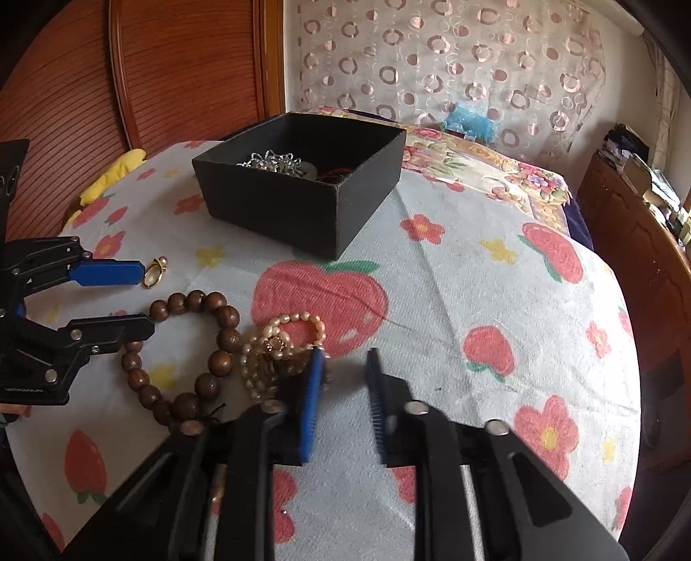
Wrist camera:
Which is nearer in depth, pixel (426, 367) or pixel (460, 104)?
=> pixel (426, 367)
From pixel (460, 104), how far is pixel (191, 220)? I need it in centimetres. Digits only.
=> 199.1
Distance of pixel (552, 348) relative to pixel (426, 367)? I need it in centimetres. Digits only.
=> 9.5
